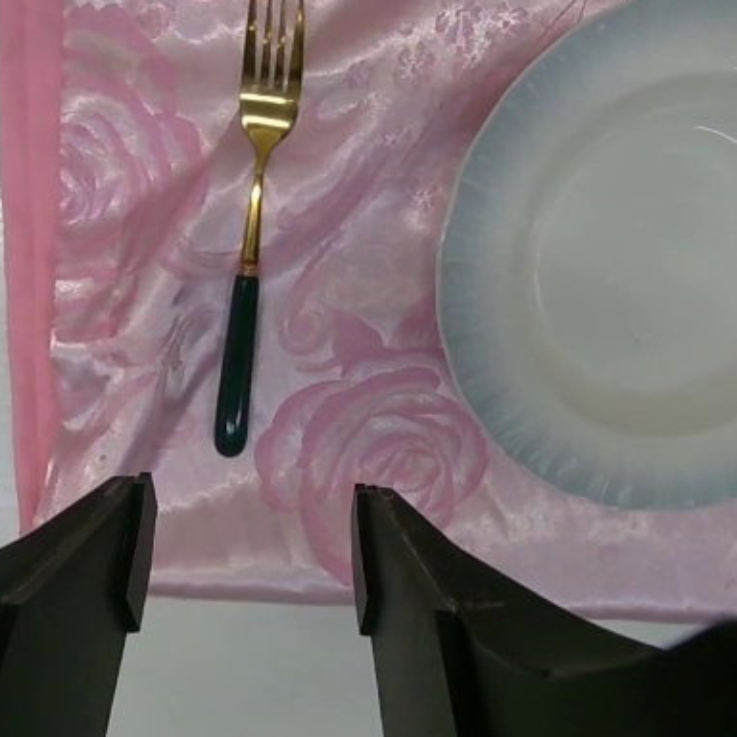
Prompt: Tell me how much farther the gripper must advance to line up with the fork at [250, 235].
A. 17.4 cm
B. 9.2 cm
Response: A

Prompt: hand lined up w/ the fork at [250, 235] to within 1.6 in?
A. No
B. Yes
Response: A

